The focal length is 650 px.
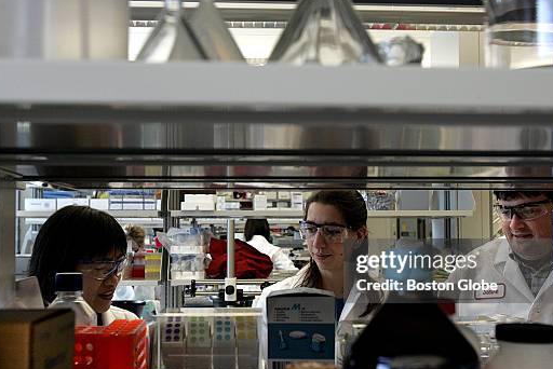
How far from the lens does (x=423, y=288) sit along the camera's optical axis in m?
0.69

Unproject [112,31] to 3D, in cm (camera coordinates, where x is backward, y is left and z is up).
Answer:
(-50, 13, 12)

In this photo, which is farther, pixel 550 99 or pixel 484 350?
pixel 484 350

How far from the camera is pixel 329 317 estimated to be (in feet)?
2.96

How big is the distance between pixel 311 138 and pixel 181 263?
3003 millimetres

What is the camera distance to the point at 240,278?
3.90 m

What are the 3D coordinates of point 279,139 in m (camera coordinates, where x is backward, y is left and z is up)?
(-0.61, 0.00, 0.04)

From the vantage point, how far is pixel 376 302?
0.80 metres

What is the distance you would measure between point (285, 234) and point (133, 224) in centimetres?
186

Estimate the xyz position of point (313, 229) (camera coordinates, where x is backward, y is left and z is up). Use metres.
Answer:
(-1.49, -0.09, -0.10)

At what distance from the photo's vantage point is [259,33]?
6.04 feet

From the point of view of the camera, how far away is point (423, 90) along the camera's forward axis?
400 mm

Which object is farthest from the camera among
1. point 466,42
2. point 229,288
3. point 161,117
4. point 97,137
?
point 229,288

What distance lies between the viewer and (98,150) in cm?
70

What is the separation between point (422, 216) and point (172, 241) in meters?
1.51

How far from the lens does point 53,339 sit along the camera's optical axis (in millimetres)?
696

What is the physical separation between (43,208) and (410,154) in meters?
2.95

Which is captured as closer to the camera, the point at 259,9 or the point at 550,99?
the point at 550,99

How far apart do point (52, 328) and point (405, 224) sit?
1271 mm

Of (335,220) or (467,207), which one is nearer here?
(335,220)

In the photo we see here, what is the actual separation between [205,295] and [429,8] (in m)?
3.92

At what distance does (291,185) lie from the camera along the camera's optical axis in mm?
1048

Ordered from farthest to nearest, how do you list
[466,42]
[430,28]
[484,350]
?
[466,42] → [430,28] → [484,350]
